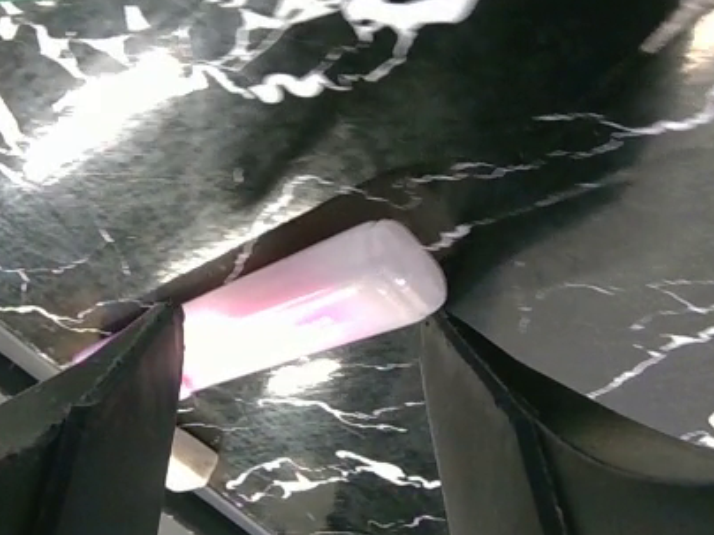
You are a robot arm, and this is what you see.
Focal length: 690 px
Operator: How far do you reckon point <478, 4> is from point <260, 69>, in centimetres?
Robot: 3.9 cm
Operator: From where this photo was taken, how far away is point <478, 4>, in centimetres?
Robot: 10.3 cm
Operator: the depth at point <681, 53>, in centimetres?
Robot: 10.1 cm
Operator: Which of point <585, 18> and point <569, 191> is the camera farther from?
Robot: point <569, 191>
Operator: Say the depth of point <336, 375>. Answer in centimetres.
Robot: 18.3 cm
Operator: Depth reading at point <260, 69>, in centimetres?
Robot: 12.0 cm
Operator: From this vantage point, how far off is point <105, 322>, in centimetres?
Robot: 19.5 cm
